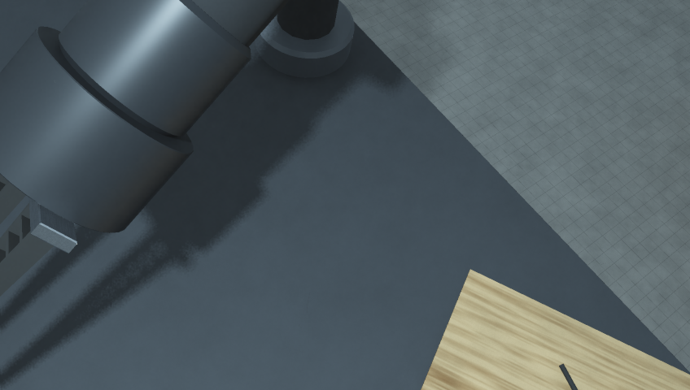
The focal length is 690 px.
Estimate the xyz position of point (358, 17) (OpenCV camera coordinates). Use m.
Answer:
(0.032, -0.427, 1.662)

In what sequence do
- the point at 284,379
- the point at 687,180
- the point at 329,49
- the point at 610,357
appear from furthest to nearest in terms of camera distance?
the point at 687,180
the point at 329,49
the point at 610,357
the point at 284,379

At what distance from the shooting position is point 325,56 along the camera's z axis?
2.142 ft

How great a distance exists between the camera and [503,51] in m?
1.672

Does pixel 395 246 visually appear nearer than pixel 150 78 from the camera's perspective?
No

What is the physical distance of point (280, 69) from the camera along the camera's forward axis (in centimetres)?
66.8

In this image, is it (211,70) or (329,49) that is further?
(329,49)

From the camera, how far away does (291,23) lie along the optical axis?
0.643 metres

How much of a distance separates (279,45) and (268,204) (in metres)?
0.158

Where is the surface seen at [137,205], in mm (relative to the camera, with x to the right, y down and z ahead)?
(-89, 5, 296)

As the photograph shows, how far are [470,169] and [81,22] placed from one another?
17.24 inches

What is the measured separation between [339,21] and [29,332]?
39.1cm

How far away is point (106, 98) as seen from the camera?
0.884 feet

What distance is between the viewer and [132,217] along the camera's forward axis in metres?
0.301

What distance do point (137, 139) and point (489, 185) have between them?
42.8cm

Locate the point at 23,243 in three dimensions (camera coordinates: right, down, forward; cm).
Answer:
(-12.4, 1.9, 26.7)

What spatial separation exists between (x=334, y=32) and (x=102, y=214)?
16.84 inches

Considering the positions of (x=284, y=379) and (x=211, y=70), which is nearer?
(x=211, y=70)

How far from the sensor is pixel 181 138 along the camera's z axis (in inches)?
12.20

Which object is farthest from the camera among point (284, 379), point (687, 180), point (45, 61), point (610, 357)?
point (687, 180)

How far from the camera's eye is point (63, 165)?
0.264 meters

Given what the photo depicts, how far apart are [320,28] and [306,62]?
35 millimetres

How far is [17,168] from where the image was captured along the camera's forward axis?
0.262 meters
